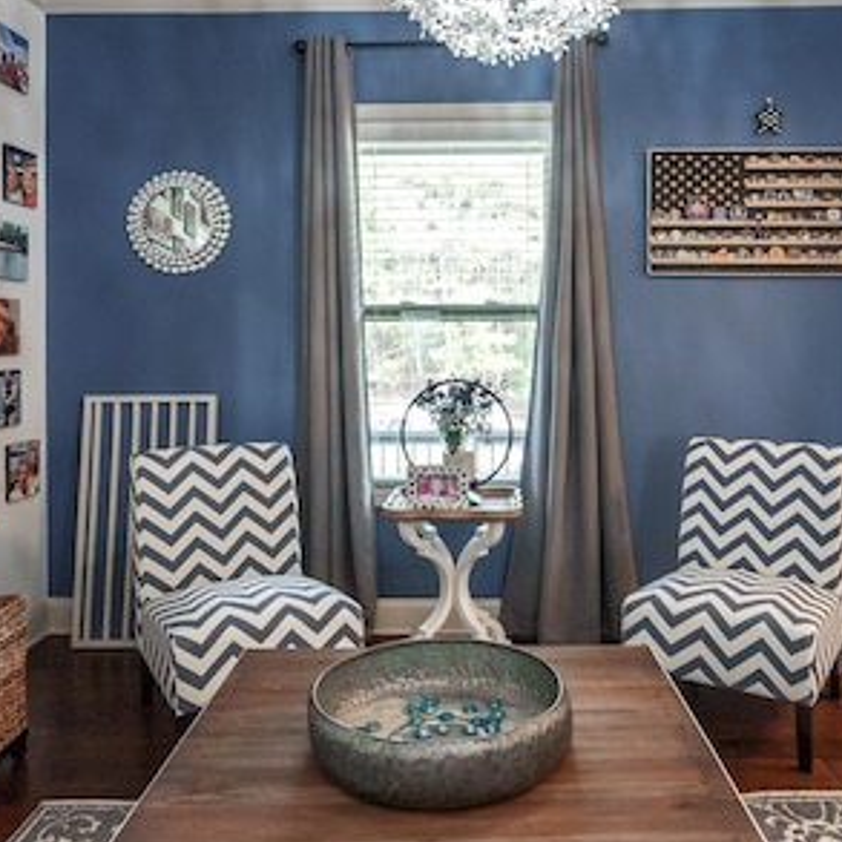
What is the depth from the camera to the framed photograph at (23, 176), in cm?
379.3
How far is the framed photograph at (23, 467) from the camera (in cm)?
377.3
